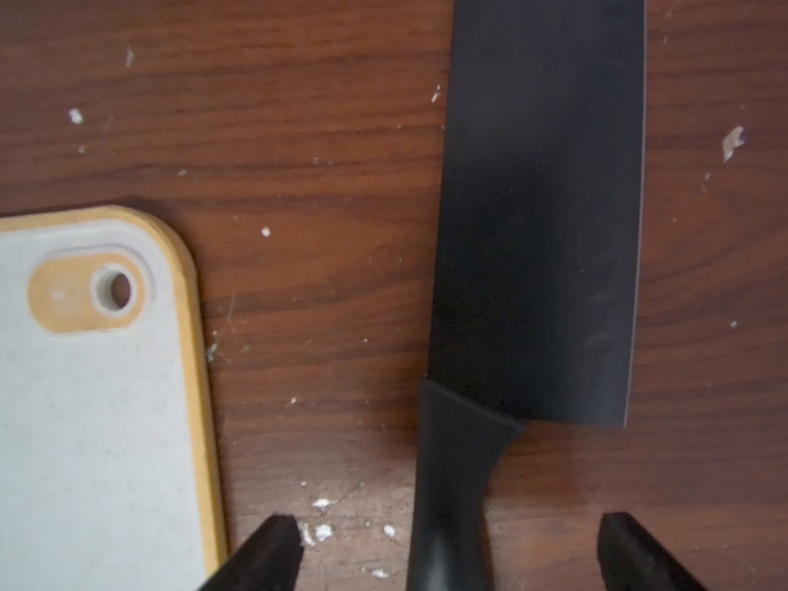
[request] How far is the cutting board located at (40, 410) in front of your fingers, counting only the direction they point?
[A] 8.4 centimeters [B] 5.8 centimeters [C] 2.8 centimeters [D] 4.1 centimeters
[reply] D
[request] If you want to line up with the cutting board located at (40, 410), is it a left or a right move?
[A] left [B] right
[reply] A
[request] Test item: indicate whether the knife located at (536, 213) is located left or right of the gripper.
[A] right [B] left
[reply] A
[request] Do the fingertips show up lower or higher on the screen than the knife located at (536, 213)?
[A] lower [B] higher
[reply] A
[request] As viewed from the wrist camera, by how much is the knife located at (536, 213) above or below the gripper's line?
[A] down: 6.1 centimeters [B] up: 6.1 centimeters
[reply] B
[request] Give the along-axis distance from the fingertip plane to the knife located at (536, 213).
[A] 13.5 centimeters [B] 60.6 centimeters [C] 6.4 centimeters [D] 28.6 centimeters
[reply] C
